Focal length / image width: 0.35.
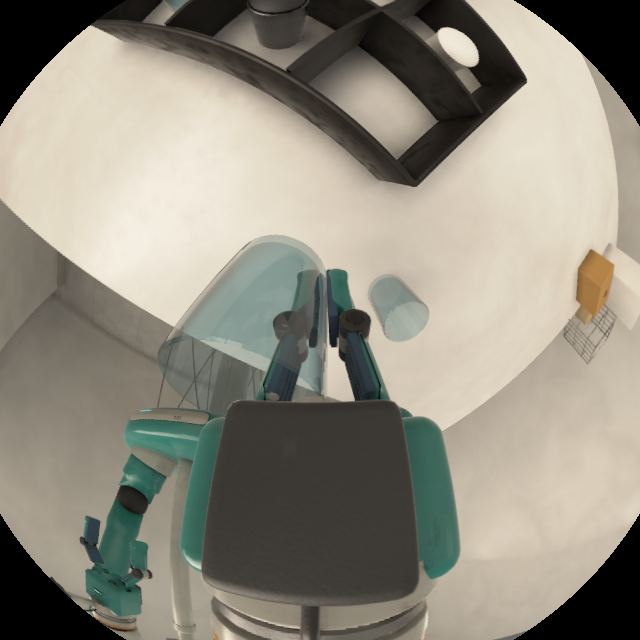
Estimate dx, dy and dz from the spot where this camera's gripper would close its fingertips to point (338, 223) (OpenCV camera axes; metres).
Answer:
(0.025, -0.126, 0.169)

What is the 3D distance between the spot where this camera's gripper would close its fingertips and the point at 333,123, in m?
0.19

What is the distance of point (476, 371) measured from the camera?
24.29 inches

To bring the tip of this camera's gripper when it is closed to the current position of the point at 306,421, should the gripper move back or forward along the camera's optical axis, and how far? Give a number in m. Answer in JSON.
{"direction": "back", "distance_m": 0.102}

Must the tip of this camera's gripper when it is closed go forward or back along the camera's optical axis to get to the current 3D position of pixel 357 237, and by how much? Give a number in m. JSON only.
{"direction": "forward", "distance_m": 0.185}

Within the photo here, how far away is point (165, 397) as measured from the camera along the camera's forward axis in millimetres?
1333

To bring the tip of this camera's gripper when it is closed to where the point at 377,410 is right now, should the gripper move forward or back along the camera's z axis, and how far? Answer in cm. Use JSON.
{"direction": "back", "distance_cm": 10.1}

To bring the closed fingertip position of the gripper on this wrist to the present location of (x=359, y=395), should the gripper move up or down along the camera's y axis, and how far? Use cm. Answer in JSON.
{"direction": "down", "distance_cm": 4.3}

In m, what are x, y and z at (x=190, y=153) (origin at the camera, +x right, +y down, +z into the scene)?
(-0.174, -0.224, 0.209)

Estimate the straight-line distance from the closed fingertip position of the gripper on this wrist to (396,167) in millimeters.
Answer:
161

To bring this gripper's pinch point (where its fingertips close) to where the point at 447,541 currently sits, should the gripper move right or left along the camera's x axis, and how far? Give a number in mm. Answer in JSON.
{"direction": "right", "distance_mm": 27}

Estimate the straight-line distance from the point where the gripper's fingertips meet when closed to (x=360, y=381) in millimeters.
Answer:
67

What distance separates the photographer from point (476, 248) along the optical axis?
1.139 feet

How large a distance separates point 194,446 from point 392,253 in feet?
1.92

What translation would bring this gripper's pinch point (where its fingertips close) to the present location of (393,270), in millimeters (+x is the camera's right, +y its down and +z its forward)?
(123, -70, 226)

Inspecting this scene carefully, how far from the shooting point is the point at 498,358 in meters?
0.60

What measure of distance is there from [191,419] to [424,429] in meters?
0.55

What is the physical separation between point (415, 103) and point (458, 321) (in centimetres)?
44.9

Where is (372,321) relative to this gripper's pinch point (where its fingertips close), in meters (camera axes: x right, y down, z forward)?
(0.099, 0.016, 0.288)

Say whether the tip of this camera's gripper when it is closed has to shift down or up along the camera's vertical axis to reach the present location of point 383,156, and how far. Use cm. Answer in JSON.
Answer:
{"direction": "up", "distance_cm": 14.5}
